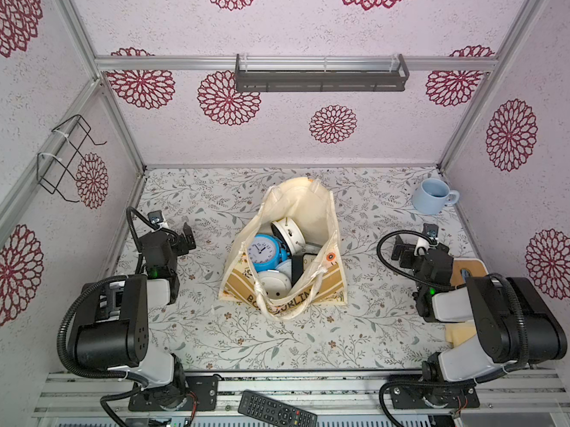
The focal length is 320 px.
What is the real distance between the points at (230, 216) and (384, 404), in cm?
67.4
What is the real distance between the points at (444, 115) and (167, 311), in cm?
109.4
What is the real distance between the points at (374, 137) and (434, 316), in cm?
68.7
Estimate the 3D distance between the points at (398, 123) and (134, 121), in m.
0.930
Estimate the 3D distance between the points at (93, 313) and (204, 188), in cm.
72.8
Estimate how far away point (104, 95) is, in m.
0.996
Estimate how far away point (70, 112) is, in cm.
85.3
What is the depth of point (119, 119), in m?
1.076
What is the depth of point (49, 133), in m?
0.784
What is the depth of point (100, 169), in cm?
101.2
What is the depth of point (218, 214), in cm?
109.3
